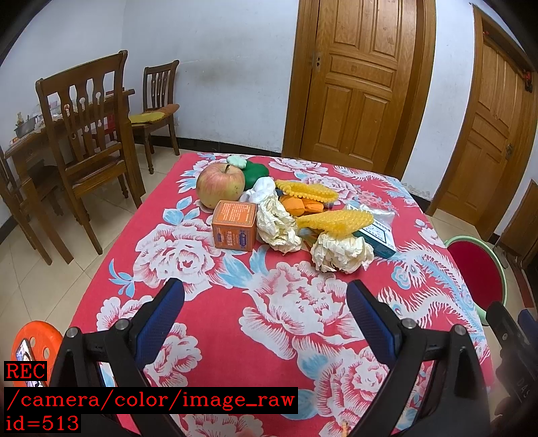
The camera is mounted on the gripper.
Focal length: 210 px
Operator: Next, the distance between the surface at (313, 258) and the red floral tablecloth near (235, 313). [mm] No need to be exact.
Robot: roughly 106 mm
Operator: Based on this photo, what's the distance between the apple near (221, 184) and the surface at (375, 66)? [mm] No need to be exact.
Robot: roughly 1654 mm
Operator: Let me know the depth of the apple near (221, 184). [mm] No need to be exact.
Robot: roughly 276 mm
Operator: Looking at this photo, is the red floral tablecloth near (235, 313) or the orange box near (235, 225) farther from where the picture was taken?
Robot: the orange box
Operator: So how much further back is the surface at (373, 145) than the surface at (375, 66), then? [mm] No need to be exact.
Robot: roughly 401 mm
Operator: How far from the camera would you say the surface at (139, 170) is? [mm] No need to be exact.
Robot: roughly 1155 mm
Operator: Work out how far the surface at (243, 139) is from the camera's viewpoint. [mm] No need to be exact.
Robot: roughly 1639 mm
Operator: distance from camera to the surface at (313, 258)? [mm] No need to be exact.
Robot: roughly 232 mm
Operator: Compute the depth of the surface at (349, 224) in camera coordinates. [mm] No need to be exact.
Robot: roughly 202 mm
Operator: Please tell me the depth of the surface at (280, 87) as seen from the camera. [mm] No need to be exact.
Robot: roughly 1265 mm
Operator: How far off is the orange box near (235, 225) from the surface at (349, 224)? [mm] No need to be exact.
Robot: roughly 124 mm
